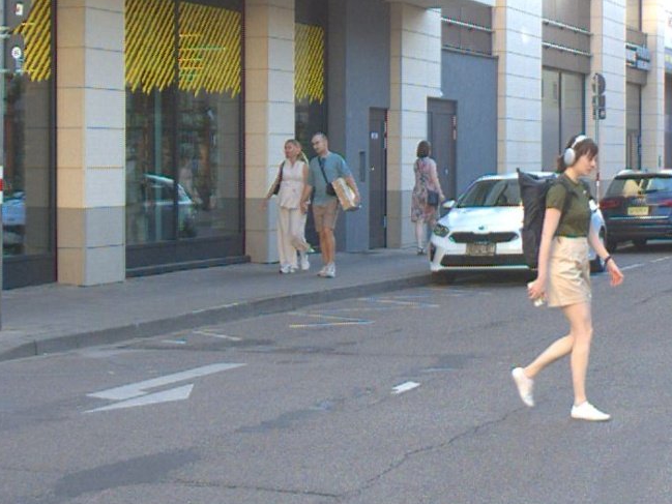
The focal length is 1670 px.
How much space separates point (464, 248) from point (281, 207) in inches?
97.9

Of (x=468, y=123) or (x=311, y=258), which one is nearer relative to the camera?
(x=311, y=258)

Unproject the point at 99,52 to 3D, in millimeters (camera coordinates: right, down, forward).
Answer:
(-2620, -2126, 18724)

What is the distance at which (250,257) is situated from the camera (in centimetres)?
2315

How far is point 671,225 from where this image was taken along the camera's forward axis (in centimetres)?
2957

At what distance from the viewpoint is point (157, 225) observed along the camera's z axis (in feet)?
86.2

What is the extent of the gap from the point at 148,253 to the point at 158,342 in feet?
23.9

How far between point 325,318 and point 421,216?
8593 mm

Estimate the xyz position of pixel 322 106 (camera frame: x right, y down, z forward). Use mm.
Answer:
(-198, -2139, 25622)

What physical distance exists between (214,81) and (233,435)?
1247 centimetres

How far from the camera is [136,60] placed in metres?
20.0

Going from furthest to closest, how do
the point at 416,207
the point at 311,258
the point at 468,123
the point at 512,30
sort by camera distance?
the point at 512,30 → the point at 468,123 → the point at 416,207 → the point at 311,258

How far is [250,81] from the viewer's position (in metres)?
23.2

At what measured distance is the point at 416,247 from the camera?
92.0ft

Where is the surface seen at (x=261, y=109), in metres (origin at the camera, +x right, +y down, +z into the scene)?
(-1.03, -1.88, 23.18)

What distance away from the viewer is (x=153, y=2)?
20.7 metres

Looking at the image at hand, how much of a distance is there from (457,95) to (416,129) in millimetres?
2808

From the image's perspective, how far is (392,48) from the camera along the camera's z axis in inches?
1079

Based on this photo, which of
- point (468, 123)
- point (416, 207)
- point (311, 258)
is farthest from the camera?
point (468, 123)

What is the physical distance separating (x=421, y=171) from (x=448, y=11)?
2.93 metres

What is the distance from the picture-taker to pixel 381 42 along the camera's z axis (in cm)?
2702

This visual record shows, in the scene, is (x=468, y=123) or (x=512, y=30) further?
(x=512, y=30)
